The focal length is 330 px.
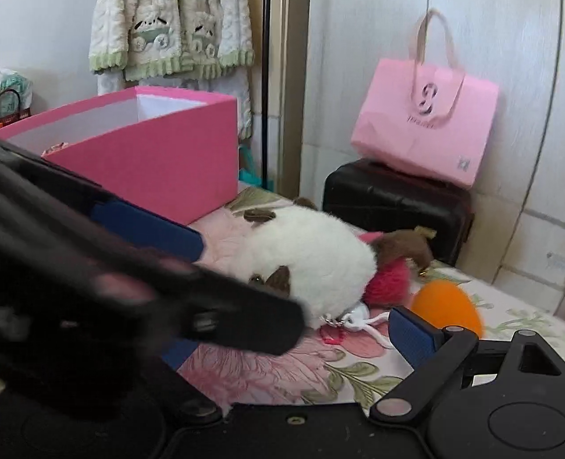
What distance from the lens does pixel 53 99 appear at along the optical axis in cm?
115.8

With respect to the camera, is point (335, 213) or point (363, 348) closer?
point (363, 348)

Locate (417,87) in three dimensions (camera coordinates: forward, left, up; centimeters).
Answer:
(68.8, -31.5, 33.8)

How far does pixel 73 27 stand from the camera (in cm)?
106.3

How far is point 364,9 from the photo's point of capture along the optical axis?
2.431 feet

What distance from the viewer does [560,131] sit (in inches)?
22.52

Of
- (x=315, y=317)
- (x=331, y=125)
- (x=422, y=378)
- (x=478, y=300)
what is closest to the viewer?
(x=422, y=378)

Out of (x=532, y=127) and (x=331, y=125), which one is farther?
(x=331, y=125)

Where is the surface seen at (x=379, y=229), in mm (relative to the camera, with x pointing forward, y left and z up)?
(747, -225, 0)

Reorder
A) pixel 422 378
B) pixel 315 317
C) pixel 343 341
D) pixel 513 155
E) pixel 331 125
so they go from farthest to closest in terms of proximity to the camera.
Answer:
pixel 331 125 > pixel 513 155 > pixel 343 341 > pixel 315 317 > pixel 422 378

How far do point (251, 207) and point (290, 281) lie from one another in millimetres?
183

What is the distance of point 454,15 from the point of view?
61.3 centimetres

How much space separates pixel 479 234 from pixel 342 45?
663mm

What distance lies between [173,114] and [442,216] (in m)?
0.597

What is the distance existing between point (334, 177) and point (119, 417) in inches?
30.67

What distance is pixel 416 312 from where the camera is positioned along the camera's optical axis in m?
0.199

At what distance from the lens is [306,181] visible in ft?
3.613

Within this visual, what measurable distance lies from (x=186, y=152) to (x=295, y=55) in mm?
1008

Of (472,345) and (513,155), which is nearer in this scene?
(472,345)

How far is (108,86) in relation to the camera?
868 mm

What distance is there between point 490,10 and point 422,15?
0.594 feet

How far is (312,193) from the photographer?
1.113 metres

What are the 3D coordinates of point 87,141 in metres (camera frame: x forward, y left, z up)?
(0.194, 0.134, 0.061)
